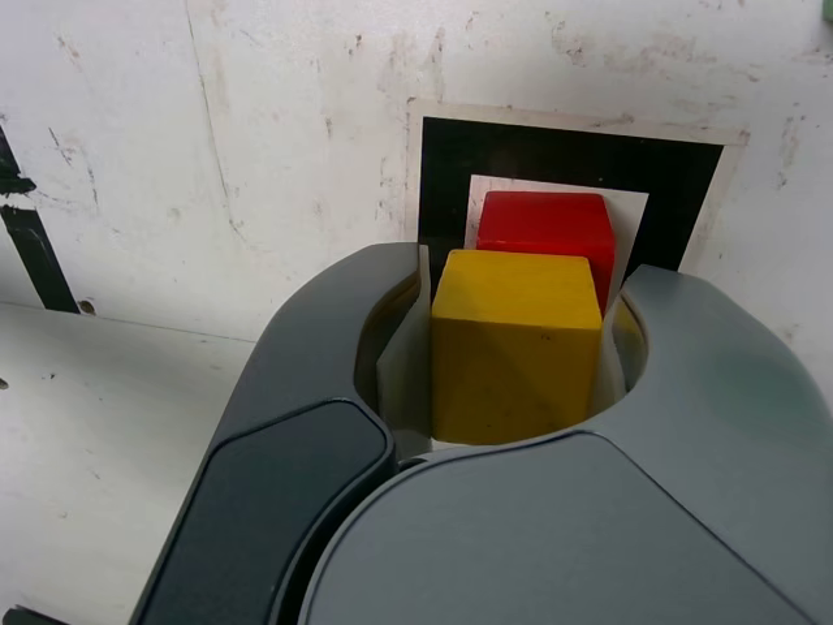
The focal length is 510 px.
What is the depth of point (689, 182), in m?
0.165
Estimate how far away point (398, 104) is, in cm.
16.9
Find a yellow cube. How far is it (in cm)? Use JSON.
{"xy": [539, 348], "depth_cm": 11.1}
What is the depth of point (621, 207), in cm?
17.4
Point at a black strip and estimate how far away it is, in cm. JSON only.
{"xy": [24, 224], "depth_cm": 22.8}
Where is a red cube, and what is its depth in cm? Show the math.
Location: (565, 224)
Edges: (478, 231), (613, 256)
Size in the image = √((613 - 478)² + (256 - 231)²) = 137 px
Actual size ≈ 3.9 cm
Depth = focal length · actual size / size in the image = 510 · 3.9 / 137 = 14.5 cm
